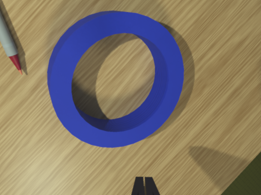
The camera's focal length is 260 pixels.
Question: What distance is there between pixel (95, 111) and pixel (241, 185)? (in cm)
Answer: 177.0 centimeters

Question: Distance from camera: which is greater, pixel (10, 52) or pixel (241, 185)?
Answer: pixel (241, 185)

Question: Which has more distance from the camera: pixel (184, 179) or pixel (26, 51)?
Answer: pixel (184, 179)

